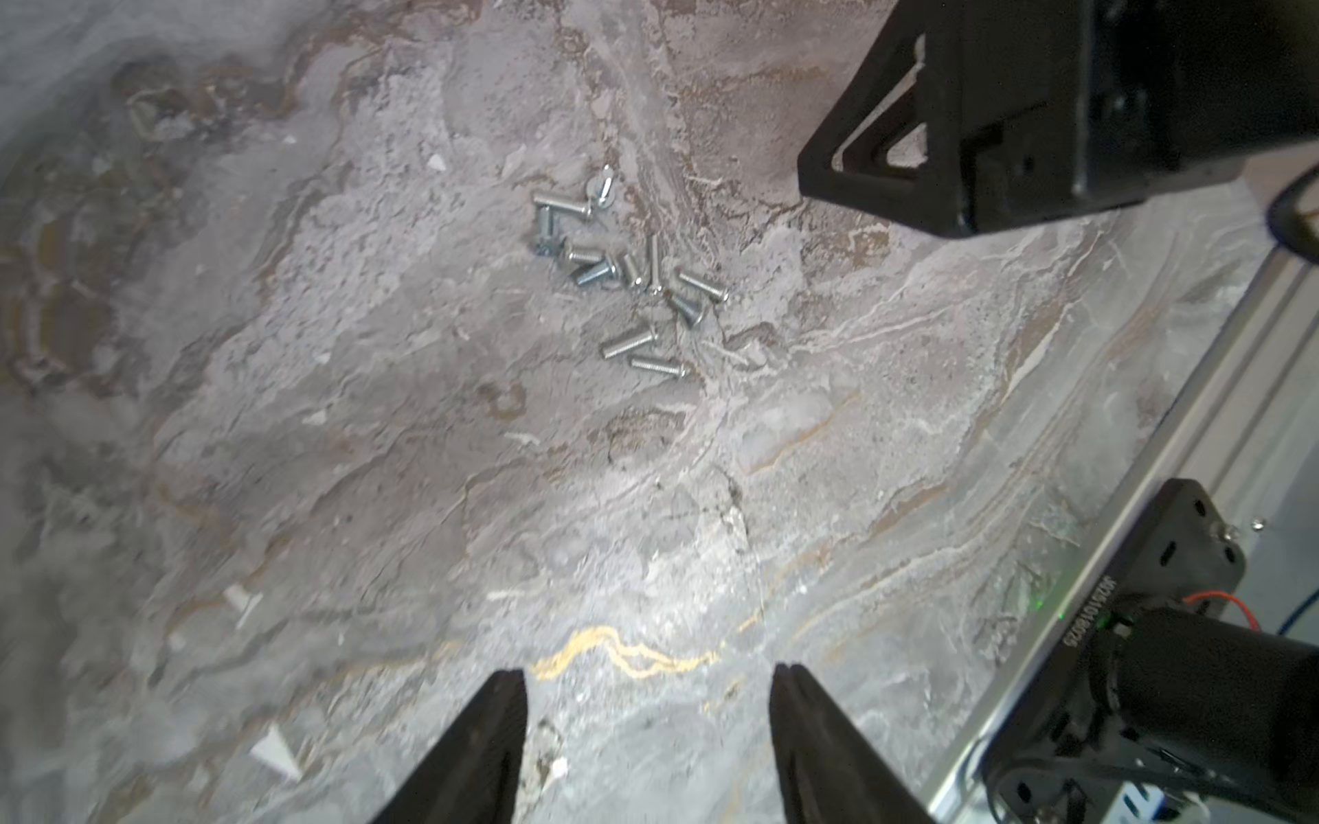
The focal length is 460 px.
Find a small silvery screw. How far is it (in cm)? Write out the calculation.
Position in the image: (716, 290)
Edges: (677, 275), (728, 297)
Apparent span = sqrt((728 - 677)^2 + (297 - 275)^2) = 56 px
Real span ≈ 2.2 cm
Distance from the camera = focal length * real span / apparent span = 460 * 2.2 / 56 = 18.1 cm
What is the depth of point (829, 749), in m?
0.069
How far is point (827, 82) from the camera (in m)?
0.203
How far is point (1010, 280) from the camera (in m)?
0.229
